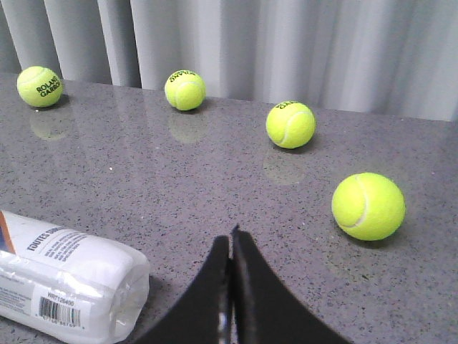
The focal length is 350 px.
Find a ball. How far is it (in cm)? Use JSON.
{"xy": [368, 202], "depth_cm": 32.4}
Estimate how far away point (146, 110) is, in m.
0.611
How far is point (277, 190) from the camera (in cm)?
41.9
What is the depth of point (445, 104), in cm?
56.7
